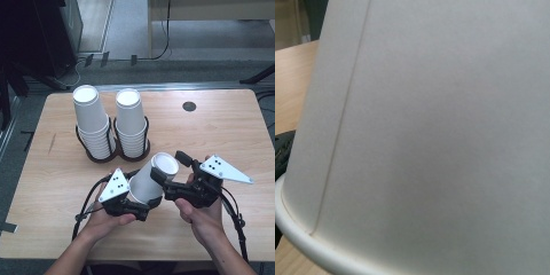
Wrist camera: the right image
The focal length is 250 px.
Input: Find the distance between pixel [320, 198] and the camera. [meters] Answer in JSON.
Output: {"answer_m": 0.055}
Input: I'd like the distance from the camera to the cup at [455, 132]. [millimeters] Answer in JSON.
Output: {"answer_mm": 49}
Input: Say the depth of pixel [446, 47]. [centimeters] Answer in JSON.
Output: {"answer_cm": 4.9}
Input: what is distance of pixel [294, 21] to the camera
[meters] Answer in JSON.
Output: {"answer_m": 1.479}
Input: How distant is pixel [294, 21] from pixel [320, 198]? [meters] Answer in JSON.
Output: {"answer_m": 1.758}
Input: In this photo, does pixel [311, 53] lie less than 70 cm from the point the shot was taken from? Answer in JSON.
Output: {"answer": true}
